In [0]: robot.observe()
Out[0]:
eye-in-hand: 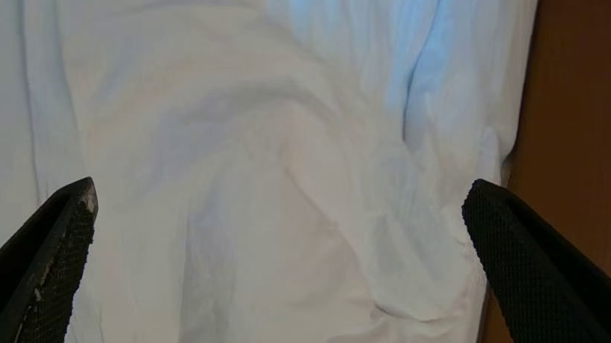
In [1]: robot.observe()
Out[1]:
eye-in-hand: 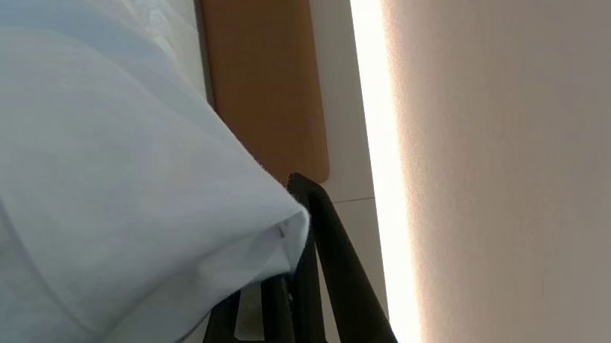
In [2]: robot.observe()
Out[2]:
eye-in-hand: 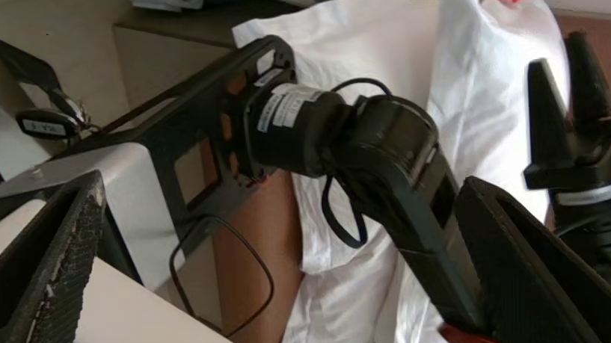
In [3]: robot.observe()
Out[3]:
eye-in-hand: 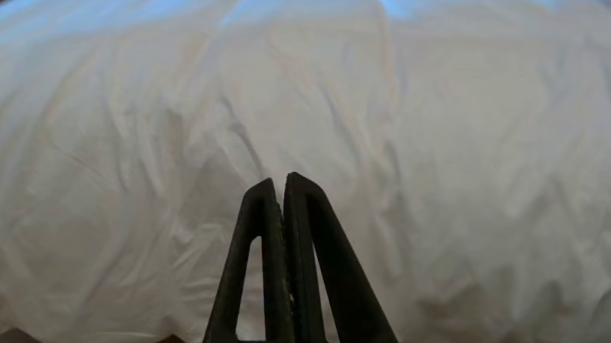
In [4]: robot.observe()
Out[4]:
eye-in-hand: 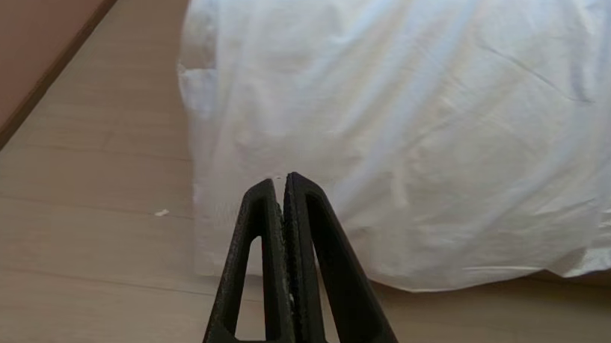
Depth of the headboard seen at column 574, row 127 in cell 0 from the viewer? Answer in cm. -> 153.4 cm
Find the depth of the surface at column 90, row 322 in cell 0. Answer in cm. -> 27.1 cm
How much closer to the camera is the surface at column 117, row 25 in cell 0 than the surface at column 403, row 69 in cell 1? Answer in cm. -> 110.4 cm
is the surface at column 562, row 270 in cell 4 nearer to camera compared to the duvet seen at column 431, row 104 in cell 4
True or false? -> False
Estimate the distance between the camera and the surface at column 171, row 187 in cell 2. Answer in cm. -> 44.0 cm
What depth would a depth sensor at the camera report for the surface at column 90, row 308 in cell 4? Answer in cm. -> 88.5 cm
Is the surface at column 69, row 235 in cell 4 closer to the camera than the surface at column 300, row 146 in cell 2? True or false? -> False
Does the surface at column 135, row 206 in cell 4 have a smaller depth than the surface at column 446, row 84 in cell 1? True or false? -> True
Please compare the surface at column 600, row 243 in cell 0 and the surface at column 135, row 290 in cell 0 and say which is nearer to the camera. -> The surface at column 135, row 290 in cell 0
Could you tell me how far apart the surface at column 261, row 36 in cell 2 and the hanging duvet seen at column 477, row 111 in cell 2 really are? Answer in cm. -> 27.8 cm
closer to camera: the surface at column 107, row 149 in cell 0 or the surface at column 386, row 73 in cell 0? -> The surface at column 107, row 149 in cell 0
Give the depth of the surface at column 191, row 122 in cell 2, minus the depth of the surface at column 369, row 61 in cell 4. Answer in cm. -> -19.9 cm
